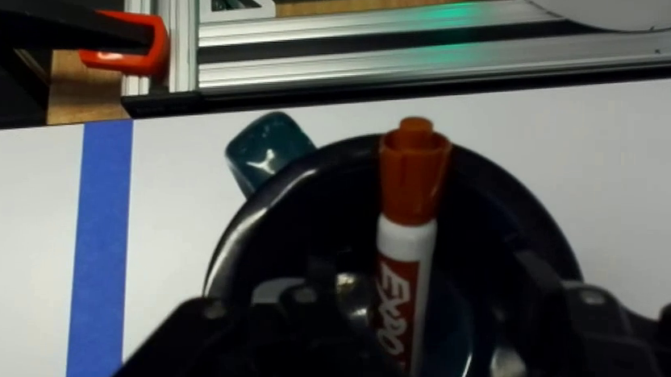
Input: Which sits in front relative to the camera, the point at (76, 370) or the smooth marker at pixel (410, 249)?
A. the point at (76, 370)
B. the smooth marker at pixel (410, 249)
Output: B
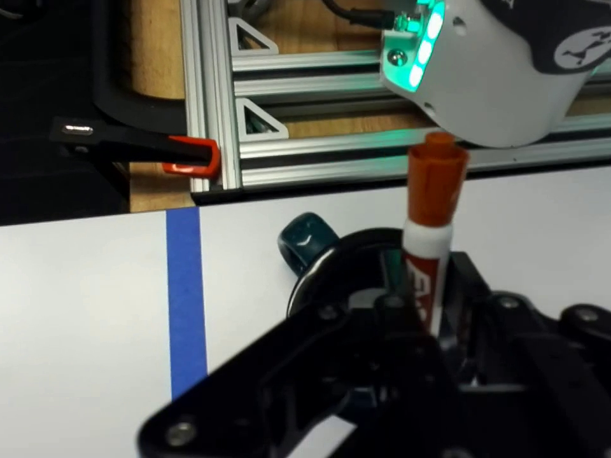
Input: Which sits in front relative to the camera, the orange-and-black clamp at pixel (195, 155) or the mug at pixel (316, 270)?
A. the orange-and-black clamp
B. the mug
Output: B
